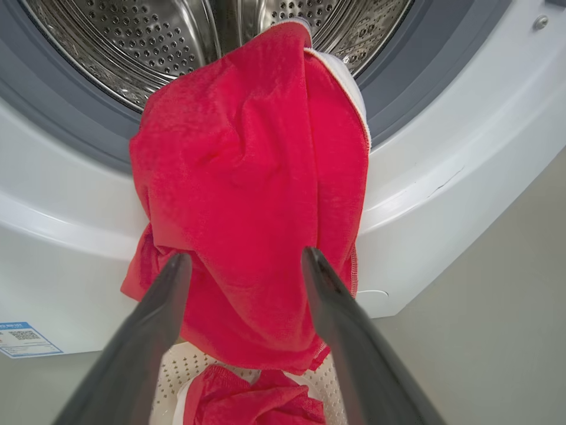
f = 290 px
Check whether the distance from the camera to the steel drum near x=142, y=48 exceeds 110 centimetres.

Nope

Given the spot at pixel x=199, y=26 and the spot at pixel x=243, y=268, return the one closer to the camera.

The spot at pixel x=243, y=268

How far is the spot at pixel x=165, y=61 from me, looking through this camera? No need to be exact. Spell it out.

Forty-five centimetres

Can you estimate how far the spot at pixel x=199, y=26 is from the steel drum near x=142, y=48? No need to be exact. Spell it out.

Ten centimetres

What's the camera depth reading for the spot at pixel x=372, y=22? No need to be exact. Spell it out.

Forty-one centimetres

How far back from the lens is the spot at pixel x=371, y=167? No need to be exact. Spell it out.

Twenty-five centimetres

